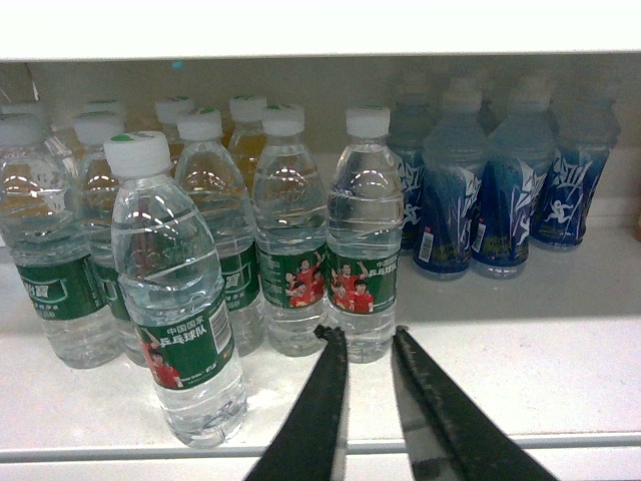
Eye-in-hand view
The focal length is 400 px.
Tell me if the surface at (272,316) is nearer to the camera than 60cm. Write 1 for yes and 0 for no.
1
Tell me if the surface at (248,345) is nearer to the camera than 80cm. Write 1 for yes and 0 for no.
1
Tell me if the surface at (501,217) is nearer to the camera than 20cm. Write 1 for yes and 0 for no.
0
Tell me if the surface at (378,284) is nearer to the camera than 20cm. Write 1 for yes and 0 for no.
0
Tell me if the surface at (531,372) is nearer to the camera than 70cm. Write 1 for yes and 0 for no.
1
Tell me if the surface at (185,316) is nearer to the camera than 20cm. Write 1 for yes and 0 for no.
0
